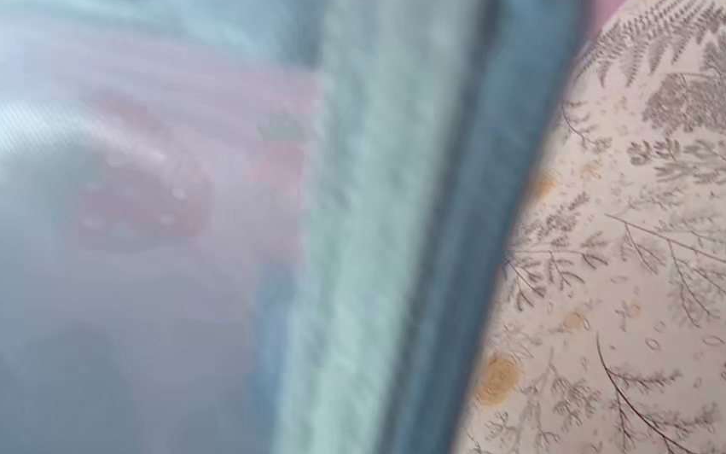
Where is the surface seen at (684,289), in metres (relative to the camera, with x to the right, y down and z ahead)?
(0.191, 0.036, 0.348)

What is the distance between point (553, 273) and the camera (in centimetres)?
44.0

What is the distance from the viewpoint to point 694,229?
37.1 centimetres

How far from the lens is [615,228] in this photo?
421 millimetres

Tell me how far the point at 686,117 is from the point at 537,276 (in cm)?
15.1

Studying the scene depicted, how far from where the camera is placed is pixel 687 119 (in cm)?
43.9

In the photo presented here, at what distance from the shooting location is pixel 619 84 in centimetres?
53.2

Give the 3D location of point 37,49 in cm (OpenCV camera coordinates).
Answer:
(-3.8, -1.9, 6.7)

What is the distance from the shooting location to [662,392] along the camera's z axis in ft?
1.036

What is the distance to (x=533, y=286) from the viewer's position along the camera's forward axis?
44.7 centimetres

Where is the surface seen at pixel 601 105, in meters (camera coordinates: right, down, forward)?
(0.211, -0.099, 0.531)

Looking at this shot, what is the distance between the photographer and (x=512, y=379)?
403 millimetres

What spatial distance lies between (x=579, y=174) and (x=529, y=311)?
0.128 m

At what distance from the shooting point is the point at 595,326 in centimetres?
37.8
